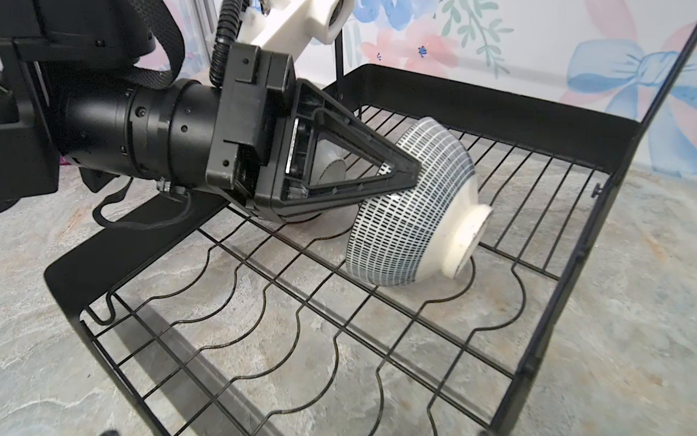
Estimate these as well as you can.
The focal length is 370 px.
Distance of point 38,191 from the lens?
Close to 175 millimetres.
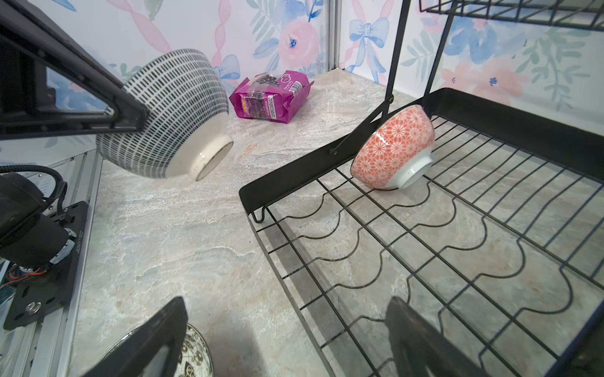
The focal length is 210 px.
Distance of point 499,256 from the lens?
Close to 244 millimetres.
